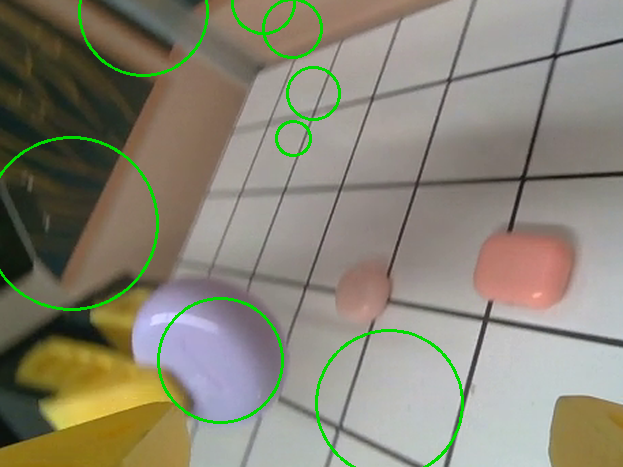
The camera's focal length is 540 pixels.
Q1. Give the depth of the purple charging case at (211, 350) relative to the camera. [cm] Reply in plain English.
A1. The camera is 15.3 cm from the purple charging case at (211, 350).

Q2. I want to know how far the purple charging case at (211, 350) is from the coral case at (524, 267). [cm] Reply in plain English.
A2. Estimated: 21.8 cm.

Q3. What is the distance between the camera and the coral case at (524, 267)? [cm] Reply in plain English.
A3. Depth: 30.7 cm.

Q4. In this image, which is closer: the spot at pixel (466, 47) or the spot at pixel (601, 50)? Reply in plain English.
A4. The spot at pixel (601, 50) is closest.

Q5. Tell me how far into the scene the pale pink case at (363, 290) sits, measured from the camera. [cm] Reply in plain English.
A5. 40.8 cm, roughly.

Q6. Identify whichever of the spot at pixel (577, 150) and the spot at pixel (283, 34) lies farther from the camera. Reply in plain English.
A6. The spot at pixel (283, 34), it's more distant.

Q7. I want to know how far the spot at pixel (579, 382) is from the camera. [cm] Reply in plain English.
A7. Maybe 27.6 cm.

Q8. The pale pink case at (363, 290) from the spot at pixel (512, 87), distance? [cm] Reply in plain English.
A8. I get 19.2 cm.

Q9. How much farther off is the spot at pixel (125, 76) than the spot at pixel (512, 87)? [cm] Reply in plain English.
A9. Around 36.9 cm deeper.

